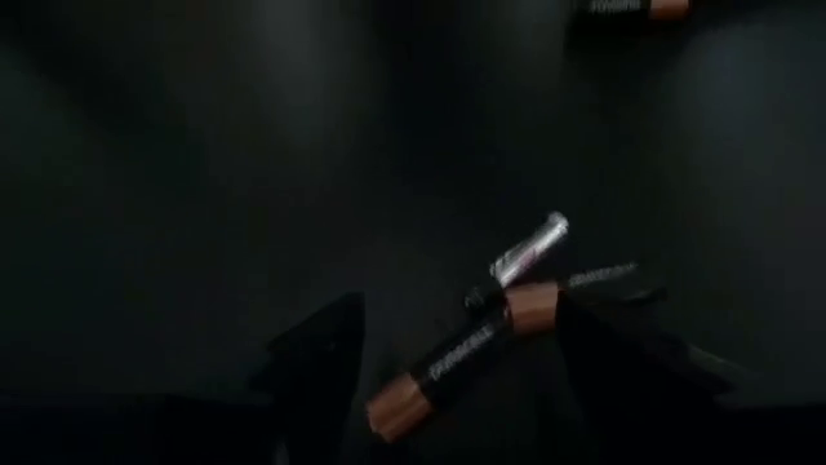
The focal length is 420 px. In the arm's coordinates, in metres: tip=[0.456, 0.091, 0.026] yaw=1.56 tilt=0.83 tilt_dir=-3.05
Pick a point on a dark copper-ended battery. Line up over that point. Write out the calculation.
Dark copper-ended battery: at (444, 368)
Going straight down, the gripper lands at: (459, 328)
Gap right in the image ~ -0.005 m
Gap up in the image ~ -0.012 m
Image right, in the arm's axes = (cos(yaw), sin(yaw)) = (cos(1.56), sin(1.56)) = (0.011, 1.000)
Image up, in the arm's axes = (-sin(yaw), cos(yaw)) = (-1.000, 0.011)
Move = gap right * image right + gap up * image up = -0.005 * (0.011, 1.000) + (-0.012) * (-1.000, 0.011) = (0.012, -0.005) m
Goal = tip + move = (0.456, 0.091) + (0.012, -0.005) = (0.468, 0.086) m
Distance to move = sqrt(0.012**2 + (-0.005)**2) = 0.013 m
Lined up before moving (within 0.02 m)? 0.013 < 0.02, so yes
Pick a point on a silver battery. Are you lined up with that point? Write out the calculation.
Silver battery: at (529, 252)
Going straight down, the gripper lands at: (459, 328)
Gap right in the image ~ 0.024 m
Gap up in the image ~ 0.026 m
Image right, in the arm's axes = (cos(yaw), sin(yaw)) = (cos(1.56), sin(1.56)) = (0.011, 1.000)
Image up, in the arm's axes = (-sin(yaw), cos(yaw)) = (-1.000, 0.011)
Move = gap right * image right + gap up * image up = 0.024 * (0.011, 1.000) + 0.026 * (-1.000, 0.011) = (-0.026, 0.024) m
Goal = tip + move = (0.456, 0.091) + (-0.026, 0.024) = (0.430, 0.115) m
Distance to move = sqrt((-0.026)**2 + 0.024**2) = 0.035 m
Lined up (within 0.02 m)? 0.035 >= 0.02, so no
